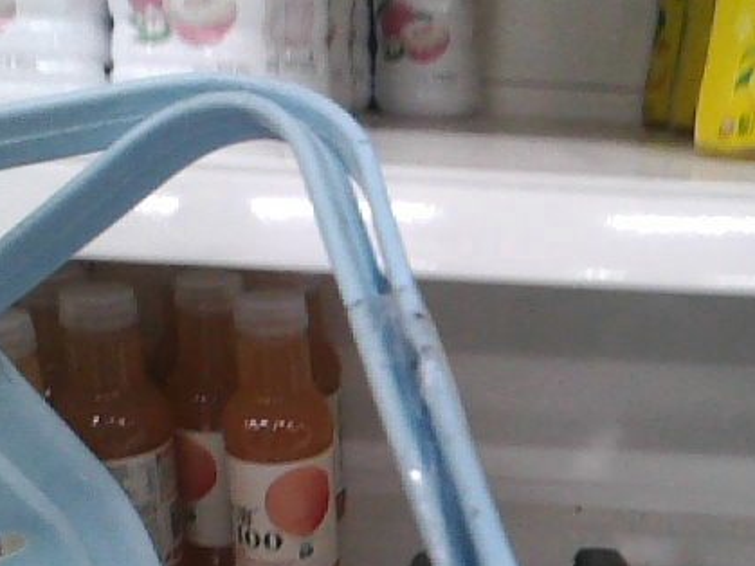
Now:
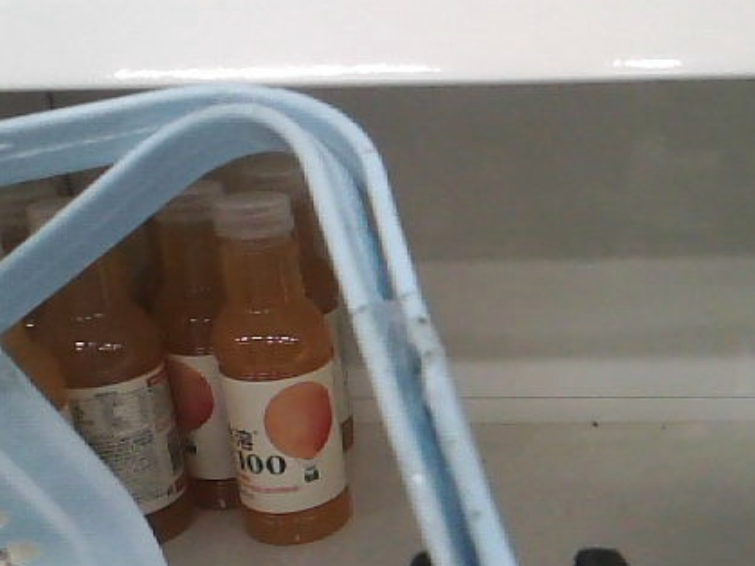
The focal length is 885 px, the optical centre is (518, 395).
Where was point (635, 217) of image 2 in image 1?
[626, 317]
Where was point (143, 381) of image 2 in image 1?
[152, 455]
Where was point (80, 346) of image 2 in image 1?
[96, 420]
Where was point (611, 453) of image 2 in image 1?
[591, 538]
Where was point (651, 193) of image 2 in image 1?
[642, 296]
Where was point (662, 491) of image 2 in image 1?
out of view
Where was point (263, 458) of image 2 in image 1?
[261, 534]
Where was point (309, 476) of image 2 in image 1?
[303, 553]
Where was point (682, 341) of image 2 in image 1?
[664, 433]
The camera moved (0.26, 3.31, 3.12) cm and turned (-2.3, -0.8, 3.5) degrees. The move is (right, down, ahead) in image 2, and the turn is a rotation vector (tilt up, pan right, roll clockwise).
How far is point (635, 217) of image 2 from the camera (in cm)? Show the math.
In image 1: (626, 317)
Lens distortion: small
Without the rotation = (626, 317) rotated by (2.3, 0.8, -3.5) degrees = (633, 274)
Disparity in y = 274 - 217 = 57 px
Pixels from centre = 274 - 395 = -121 px
Depth = (focal length * move down - pixels from centre * move ahead) / disparity = (885 * 3.31 - (-121) * 3.12) / 57 = (2929.35 - (-377.52)) / 57 = 3306.87 / 57 = 58.0 cm
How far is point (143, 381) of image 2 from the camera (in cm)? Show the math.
In image 1: (152, 455)
Lens distortion: small
Without the rotation = (152, 455) rotated by (2.3, 0.8, -3.5) degrees = (170, 441)
Disparity in y = 441 - 381 = 60 px
Pixels from centre = 441 - 395 = 46 px
Depth = (focal length * move down - pixels from centre * move ahead) / disparity = (885 * 3.31 - 46 * 3.12) / 60 = (2929.35 - 143.52) / 60 = 2785.83 / 60 = 46.4 cm
